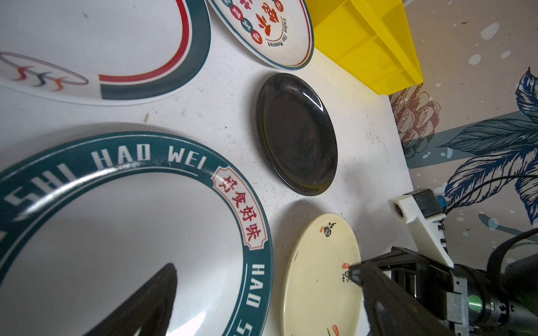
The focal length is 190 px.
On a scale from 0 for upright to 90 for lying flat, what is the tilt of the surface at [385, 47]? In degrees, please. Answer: 12°.
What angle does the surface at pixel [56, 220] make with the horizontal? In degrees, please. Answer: 12°.
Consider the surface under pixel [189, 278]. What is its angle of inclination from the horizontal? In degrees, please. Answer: 0°.
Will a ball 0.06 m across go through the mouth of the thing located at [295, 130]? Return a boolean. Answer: True
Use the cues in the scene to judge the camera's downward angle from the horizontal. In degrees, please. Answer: 48°.
